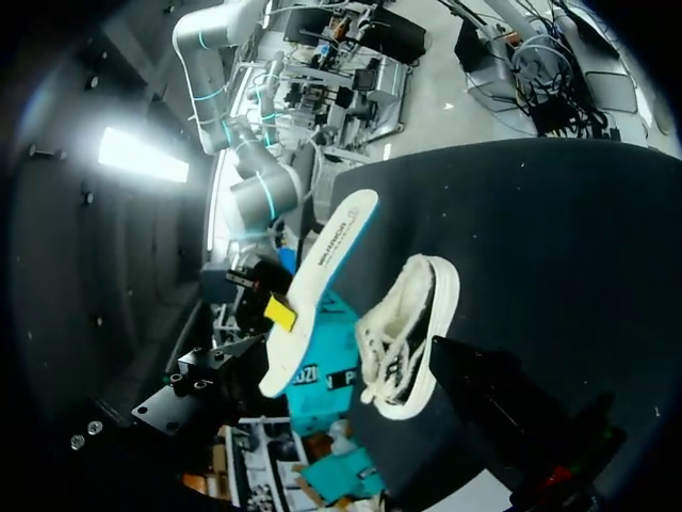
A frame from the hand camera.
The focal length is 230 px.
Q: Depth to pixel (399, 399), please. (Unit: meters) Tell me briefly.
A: Maybe 0.27 metres.
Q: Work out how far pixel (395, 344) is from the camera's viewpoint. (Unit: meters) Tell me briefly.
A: Approximately 0.23 metres.
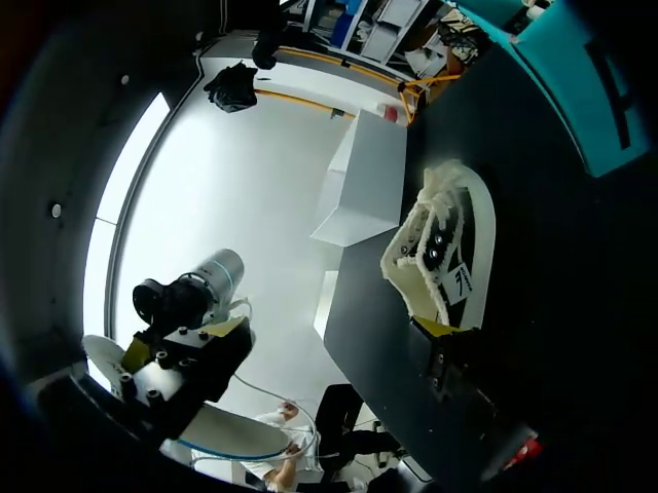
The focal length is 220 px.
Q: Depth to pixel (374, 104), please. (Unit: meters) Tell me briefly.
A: Maybe 1.96 metres.
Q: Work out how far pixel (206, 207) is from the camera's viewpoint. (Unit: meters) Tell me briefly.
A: Approximately 1.54 metres.
